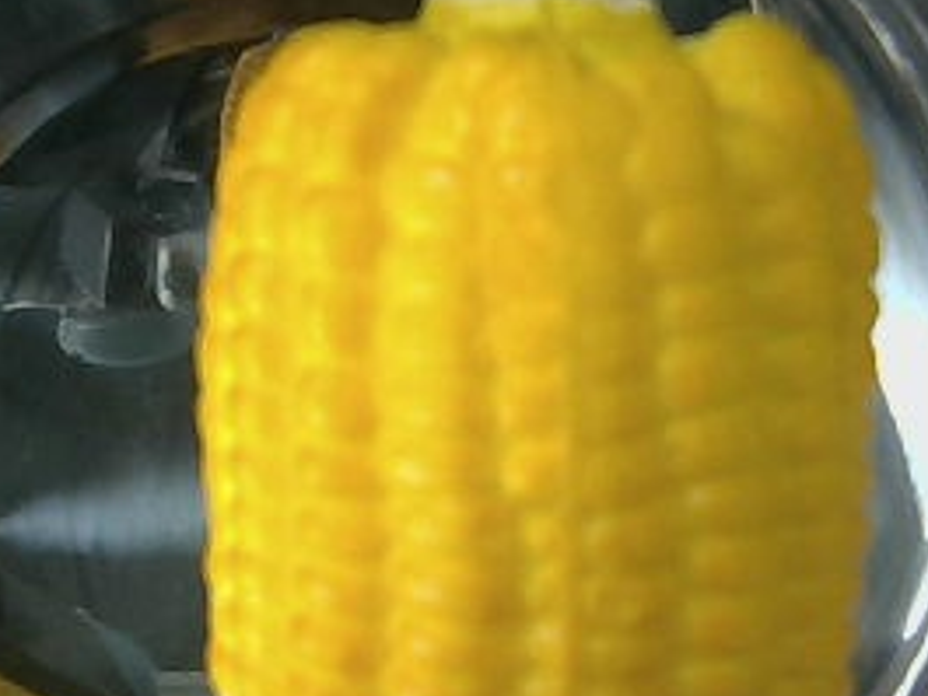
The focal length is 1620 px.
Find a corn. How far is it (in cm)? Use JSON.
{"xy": [548, 250], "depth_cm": 10.2}
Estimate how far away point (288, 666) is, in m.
0.110
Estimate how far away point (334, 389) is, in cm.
10.5
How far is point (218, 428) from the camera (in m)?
0.116
